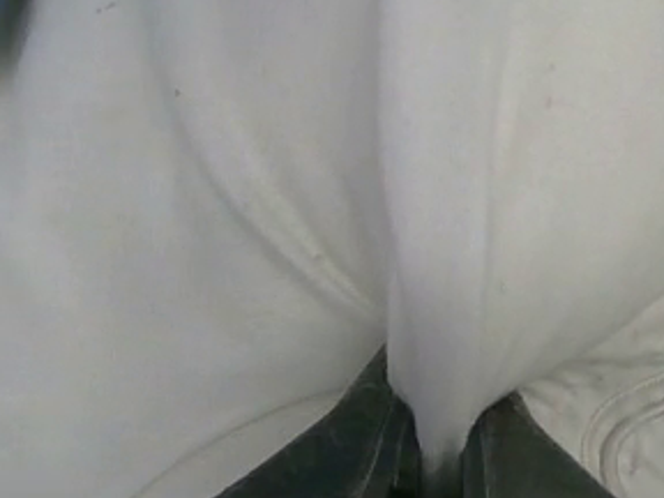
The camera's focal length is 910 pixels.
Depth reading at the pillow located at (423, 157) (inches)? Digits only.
4.7
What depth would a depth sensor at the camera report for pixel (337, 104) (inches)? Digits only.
5.3
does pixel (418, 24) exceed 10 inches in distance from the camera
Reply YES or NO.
NO
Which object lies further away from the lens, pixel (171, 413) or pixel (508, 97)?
pixel (171, 413)
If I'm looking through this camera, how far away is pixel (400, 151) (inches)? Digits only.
4.7
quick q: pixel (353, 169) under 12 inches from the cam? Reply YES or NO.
YES
